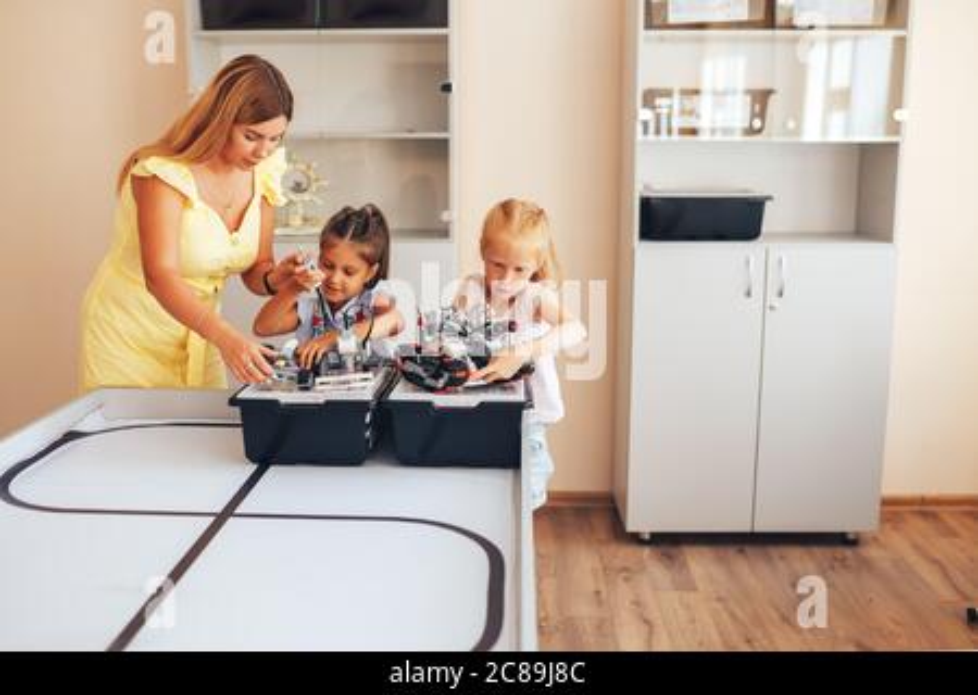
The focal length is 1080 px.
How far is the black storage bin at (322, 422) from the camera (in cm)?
177.1
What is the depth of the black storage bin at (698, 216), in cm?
324.4
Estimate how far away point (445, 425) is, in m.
1.769
